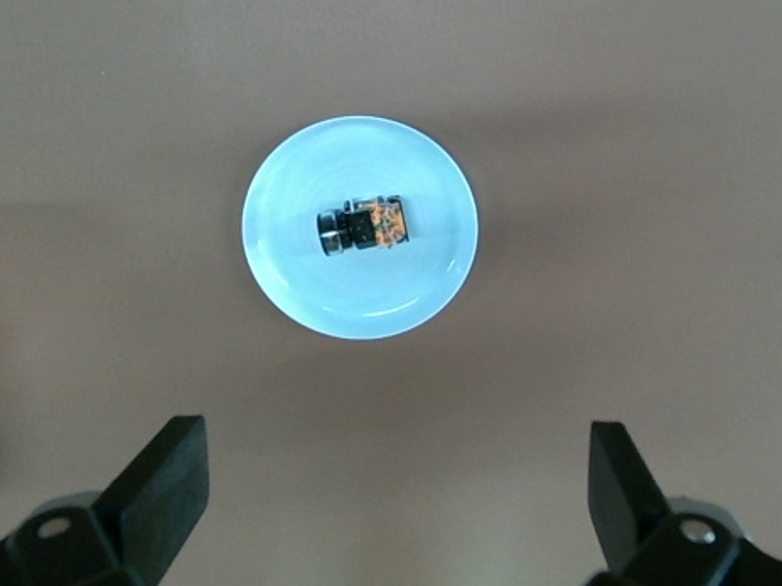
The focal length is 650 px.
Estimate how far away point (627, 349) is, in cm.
57.9
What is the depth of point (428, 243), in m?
0.53
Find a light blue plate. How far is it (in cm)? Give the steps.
Location: (369, 293)
Endpoints: (243, 228), (477, 228)
Span in pixels = 477 - 243 = 234 px
Physical span: about 18.4 cm
Distance = focal length * physical span / span in pixels = 650 * 18.4 / 234 = 51.1 cm
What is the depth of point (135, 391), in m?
0.55
